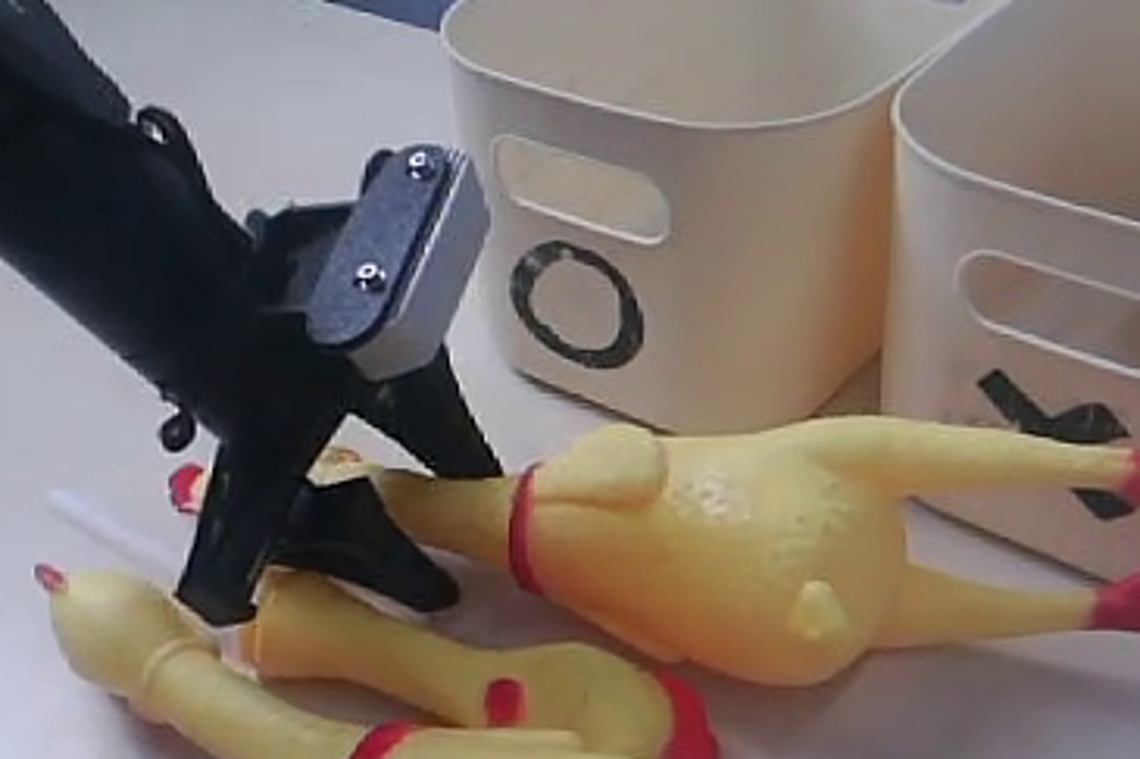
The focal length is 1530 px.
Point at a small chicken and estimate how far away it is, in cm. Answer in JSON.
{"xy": [751, 557], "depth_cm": 46.2}
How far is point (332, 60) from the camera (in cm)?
93.1
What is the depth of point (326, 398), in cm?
45.5
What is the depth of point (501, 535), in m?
0.52
